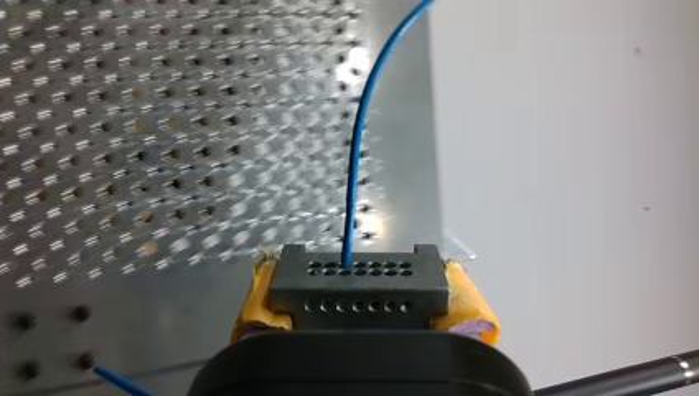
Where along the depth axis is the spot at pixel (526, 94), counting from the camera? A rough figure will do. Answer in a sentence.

From the lens, the spot at pixel (526, 94) is about 42 centimetres away.

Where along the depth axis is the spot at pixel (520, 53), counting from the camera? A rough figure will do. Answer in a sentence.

From the lens, the spot at pixel (520, 53) is about 42 centimetres away.

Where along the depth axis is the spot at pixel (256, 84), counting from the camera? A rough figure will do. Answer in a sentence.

From the lens, the spot at pixel (256, 84) is about 34 centimetres away.

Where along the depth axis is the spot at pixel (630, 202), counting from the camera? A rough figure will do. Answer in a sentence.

From the lens, the spot at pixel (630, 202) is about 46 centimetres away.

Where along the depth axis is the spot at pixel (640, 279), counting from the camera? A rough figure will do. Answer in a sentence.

From the lens, the spot at pixel (640, 279) is about 47 centimetres away.

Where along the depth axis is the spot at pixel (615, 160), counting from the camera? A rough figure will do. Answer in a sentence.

From the lens, the spot at pixel (615, 160) is about 45 centimetres away.

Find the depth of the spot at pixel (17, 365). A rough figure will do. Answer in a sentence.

The z-distance from the camera to the spot at pixel (17, 365) is 30 centimetres.

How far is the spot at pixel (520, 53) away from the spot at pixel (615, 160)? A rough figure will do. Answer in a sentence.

Measured in 3D, the distance from the spot at pixel (520, 53) to the spot at pixel (615, 160) is 13 centimetres.

